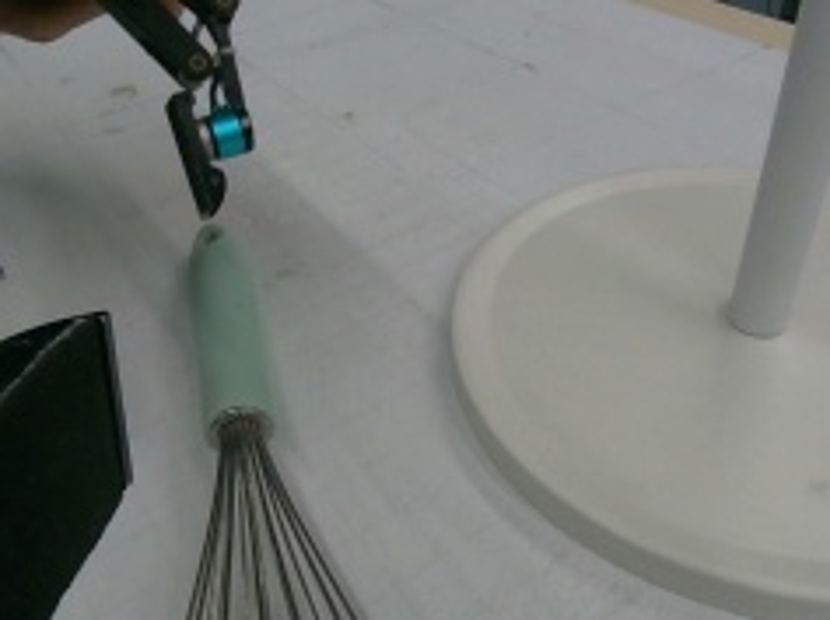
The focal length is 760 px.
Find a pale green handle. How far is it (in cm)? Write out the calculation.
Pixel: (225, 299)
Endpoints: (198, 336), (260, 327)
Size in the image = sqrt((260 - 198)^2 + (336 - 327)^2) = 63 px
Real size: about 2.1 cm
Depth = focal length * real size / size in the image = 760 * 2.1 / 63 = 25.3 cm
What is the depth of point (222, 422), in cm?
22.3
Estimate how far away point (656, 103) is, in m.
0.41
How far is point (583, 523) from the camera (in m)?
0.21
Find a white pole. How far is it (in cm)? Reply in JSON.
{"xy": [807, 124], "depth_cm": 20.8}
